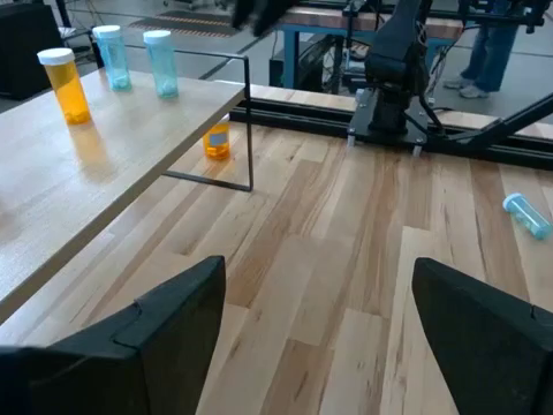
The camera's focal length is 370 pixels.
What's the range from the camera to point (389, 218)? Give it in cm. 46.8
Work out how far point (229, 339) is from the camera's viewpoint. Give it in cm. 33.8
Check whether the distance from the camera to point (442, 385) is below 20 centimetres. no
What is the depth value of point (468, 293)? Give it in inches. 3.1
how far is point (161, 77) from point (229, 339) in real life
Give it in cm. 27.3
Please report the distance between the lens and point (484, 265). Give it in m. 0.400
